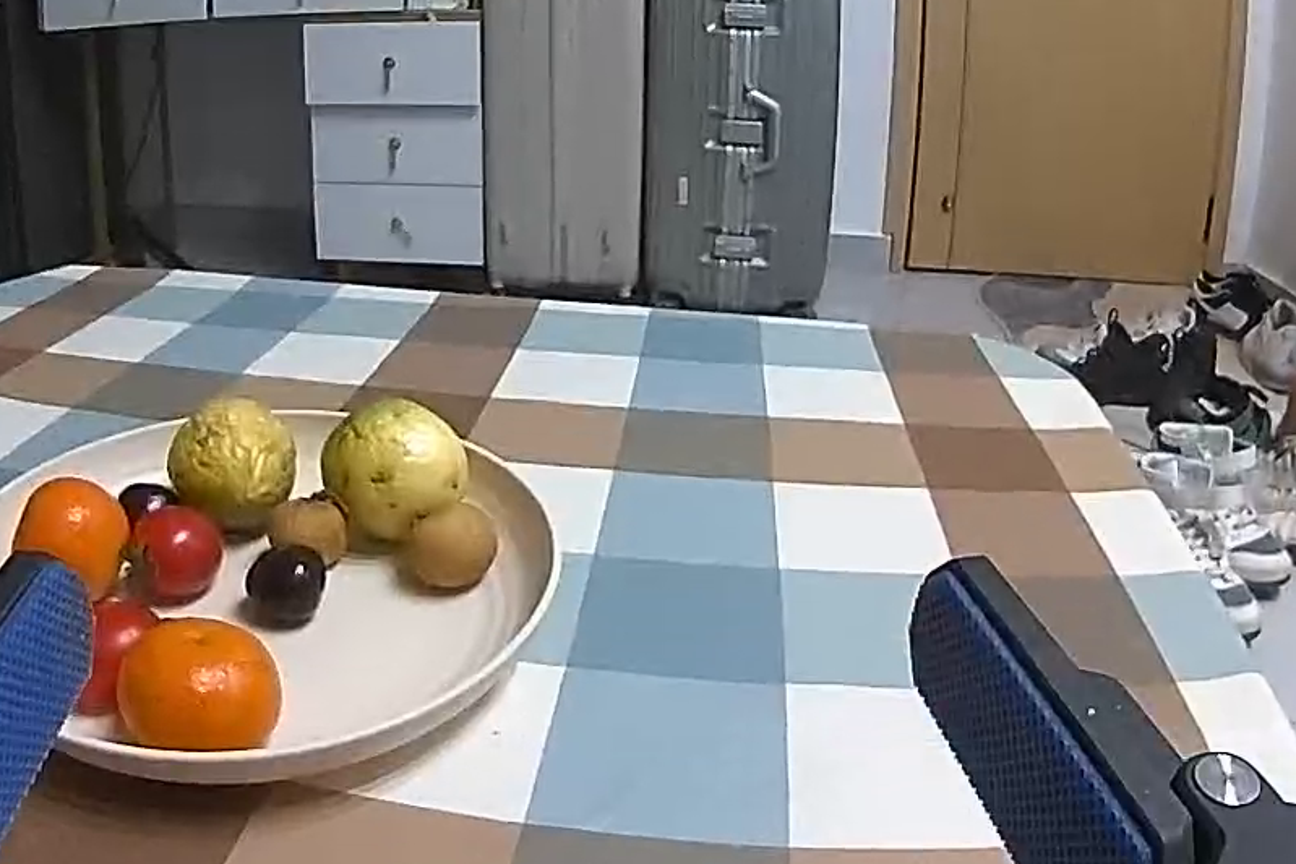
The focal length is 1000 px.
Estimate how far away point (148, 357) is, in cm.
52.2
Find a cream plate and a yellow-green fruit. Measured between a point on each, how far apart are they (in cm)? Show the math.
Cream plate: pixel (388, 658), depth ≈ 27.9 cm
Yellow-green fruit: pixel (234, 454), depth ≈ 32.6 cm
Gap across the image ≈ 7.8 cm
Depth gap = 32.6 − 27.9 = 4.7 cm
Distance = √(gap across the image² + depth gap²) = √(7.8² + 4.7²) = 9.1 cm
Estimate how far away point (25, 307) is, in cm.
60.1
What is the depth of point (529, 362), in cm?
51.6
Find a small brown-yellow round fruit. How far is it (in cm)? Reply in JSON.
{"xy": [451, 548], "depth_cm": 30.6}
